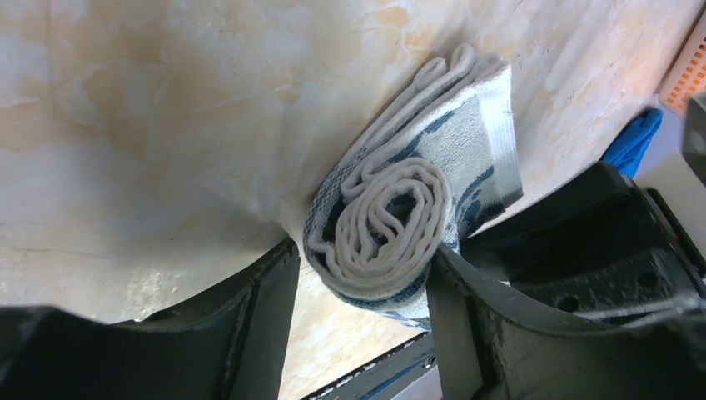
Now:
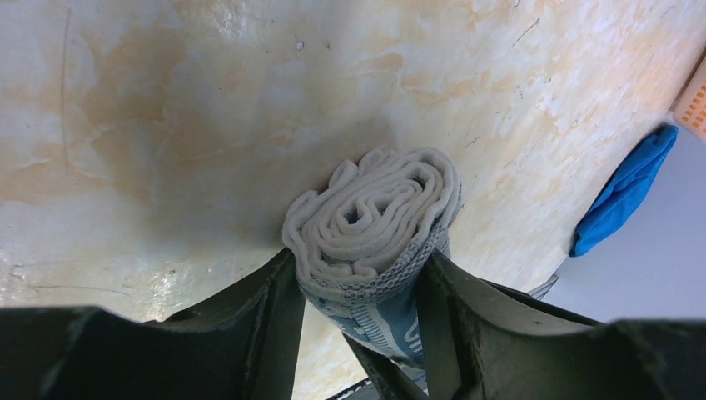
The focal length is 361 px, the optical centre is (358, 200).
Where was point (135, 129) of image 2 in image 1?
[130, 71]
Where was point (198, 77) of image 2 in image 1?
[198, 15]
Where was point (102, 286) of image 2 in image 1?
[96, 252]
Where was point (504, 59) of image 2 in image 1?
[505, 24]
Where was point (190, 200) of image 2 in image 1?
[189, 158]
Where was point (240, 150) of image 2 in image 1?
[242, 104]
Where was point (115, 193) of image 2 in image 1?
[108, 145]
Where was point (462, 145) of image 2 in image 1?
hidden
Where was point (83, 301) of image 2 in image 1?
[75, 268]
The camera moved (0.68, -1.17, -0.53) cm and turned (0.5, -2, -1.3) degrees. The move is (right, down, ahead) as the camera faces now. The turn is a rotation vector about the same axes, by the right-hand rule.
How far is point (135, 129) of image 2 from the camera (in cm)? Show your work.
In image 1: (130, 71)
Lens distortion: small
Without the rotation = (130, 71) rotated by (-0.5, 2, 1.3) degrees = (151, 72)
Shift in y = 72 - 129 = -57 px
Pixels from centre = 72 - 200 = -128 px
Depth = (focal length · move down - pixels from centre · move ahead) / shift = (361 · (-1.17) - (-128) · (-0.53)) / (-57) = (-422.37 - 67.84) / (-57) = -490.21 / (-57) = 8.6 cm
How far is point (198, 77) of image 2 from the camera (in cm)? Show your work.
In image 1: (198, 15)
Lens distortion: small
Without the rotation = (198, 15) rotated by (-0.5, 2, 1.3) degrees = (218, 18)
Shift in y = 18 - 77 = -59 px
Pixels from centre = 18 - 200 = -182 px
Depth = (focal length · move down - pixels from centre · move ahead) / shift = (361 · (-1.17) - (-182) · (-0.53)) / (-59) = (-422.37 - 96.46) / (-59) = -518.83 / (-59) = 8.8 cm
